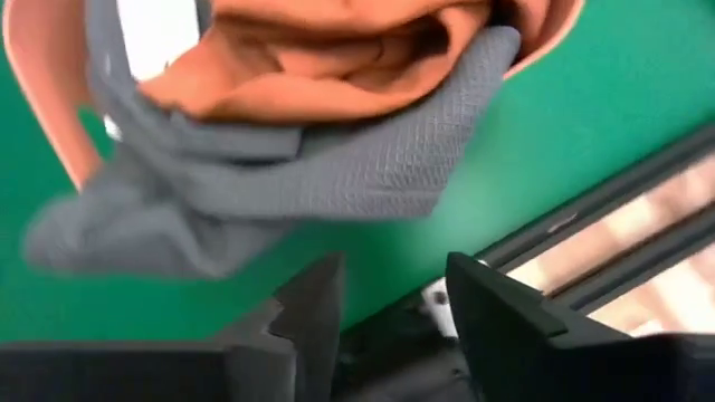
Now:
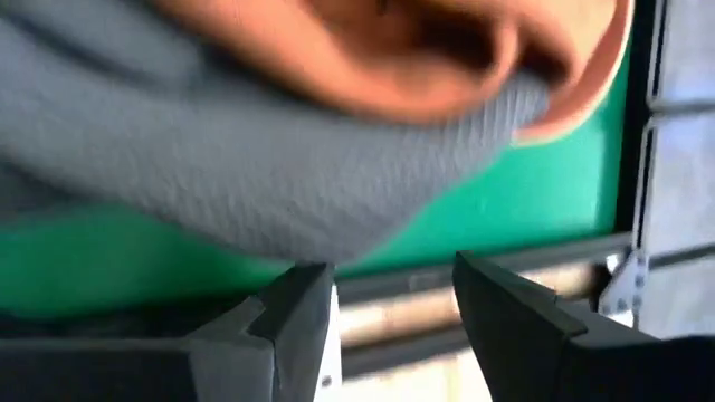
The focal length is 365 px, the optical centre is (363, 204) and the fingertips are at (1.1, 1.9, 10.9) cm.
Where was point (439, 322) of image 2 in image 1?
[610, 253]
